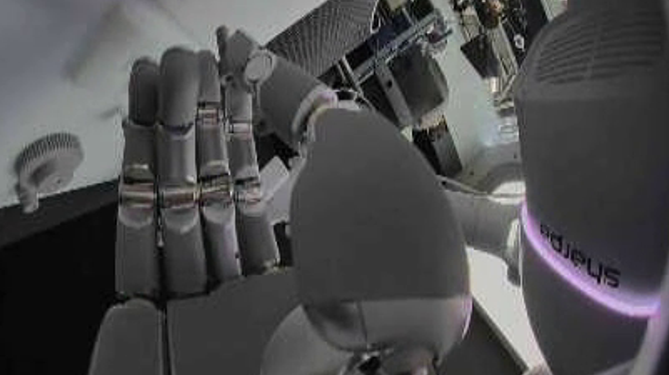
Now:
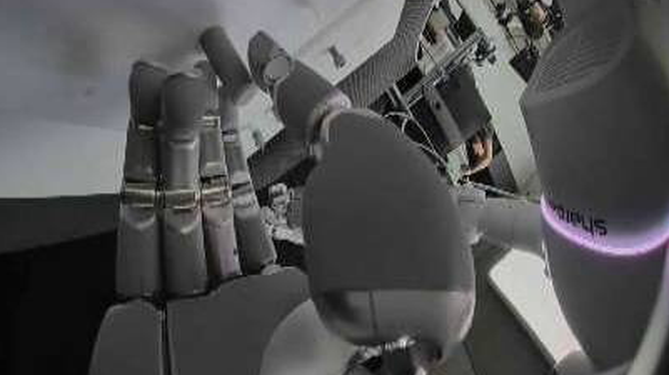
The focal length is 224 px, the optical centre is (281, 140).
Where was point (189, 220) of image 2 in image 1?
moved
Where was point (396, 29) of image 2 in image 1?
out of view
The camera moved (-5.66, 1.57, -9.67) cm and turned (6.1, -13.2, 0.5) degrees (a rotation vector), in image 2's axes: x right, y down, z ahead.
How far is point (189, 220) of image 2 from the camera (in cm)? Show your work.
Match in image 1: it moved, so can't triangulate
Depth by eye: about 8.2 cm
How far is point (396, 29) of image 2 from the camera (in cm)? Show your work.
Match in image 1: out of view, so can't triangulate
Depth by eye: about 31.8 cm
